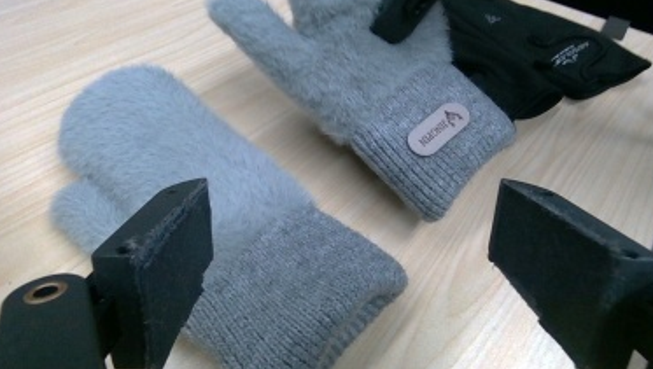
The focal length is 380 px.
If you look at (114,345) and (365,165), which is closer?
(114,345)

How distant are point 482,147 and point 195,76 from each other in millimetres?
217

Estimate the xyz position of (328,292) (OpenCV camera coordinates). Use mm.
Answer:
(1, 43, 152)

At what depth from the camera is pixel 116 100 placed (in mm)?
219

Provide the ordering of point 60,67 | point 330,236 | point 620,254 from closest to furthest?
point 620,254 → point 330,236 → point 60,67

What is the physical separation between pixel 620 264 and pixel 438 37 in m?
0.178

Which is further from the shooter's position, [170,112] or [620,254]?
[170,112]

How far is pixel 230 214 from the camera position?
0.182 m

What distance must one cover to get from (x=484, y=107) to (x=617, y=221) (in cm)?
10.9

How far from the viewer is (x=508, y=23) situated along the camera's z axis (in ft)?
1.161

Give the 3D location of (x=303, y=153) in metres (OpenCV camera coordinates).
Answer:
(-0.015, -0.021, 0.248)

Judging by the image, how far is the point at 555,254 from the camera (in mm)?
77

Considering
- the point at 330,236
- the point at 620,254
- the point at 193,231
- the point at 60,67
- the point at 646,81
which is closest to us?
the point at 620,254

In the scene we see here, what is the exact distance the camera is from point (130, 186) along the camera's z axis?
7.46 inches

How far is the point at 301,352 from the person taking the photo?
5.44 inches

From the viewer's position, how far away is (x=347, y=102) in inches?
7.78

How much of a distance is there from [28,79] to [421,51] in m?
0.286

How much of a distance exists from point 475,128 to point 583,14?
1.034ft

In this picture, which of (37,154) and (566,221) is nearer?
(566,221)

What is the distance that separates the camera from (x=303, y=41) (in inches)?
7.77

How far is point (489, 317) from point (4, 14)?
1.504 ft

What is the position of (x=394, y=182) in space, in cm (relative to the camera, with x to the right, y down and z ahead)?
(3.5, -0.1, 19.9)

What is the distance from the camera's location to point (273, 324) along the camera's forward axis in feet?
0.478
